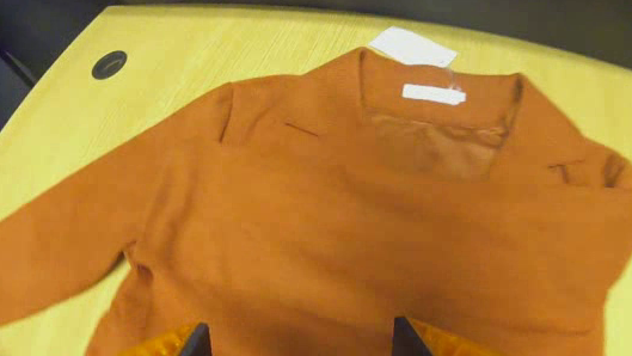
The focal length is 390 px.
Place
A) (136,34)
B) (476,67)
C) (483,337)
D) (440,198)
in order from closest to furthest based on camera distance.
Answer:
1. (483,337)
2. (440,198)
3. (476,67)
4. (136,34)

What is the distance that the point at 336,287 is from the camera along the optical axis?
260 mm

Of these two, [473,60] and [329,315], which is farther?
[473,60]

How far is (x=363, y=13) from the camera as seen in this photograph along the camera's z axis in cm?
42.5

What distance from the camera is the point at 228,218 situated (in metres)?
0.30

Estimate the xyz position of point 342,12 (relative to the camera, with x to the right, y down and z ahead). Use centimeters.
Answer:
(3.4, -23.2, 43.5)

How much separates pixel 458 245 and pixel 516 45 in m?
0.28

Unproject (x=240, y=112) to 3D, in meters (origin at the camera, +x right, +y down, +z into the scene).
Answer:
(-0.073, -0.071, 0.361)

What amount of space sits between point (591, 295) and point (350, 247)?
0.19 meters

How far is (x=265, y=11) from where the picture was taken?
1.513 ft

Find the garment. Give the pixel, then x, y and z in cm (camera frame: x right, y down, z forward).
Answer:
(370, 251), at (4.0, 6.0, 26.9)

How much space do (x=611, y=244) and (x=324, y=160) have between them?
0.25 metres

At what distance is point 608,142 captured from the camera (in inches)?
11.71

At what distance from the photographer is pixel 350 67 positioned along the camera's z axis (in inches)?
13.95

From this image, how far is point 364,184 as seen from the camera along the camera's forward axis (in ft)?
0.98

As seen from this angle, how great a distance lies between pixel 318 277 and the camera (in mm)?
266

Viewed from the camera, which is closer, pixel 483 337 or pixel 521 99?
pixel 483 337

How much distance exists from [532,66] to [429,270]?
280 millimetres
